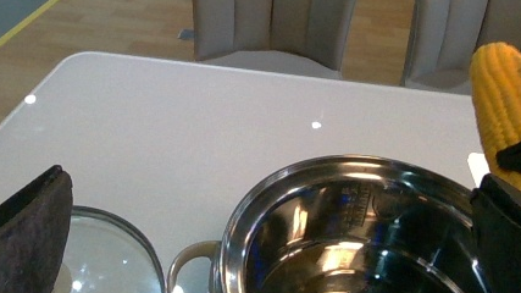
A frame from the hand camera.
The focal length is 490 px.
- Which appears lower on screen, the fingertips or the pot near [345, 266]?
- The pot near [345, 266].
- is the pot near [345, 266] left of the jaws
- No.
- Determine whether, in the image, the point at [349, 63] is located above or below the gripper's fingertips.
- Above.
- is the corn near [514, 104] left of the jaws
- No.
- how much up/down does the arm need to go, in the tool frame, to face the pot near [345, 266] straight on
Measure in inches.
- Down by 11.3 inches.
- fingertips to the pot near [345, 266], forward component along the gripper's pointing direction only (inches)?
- 8.4 inches.
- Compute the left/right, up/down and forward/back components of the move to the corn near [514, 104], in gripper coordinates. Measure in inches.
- Right by 5.4 inches, down by 2.4 inches, forward by 5.0 inches.
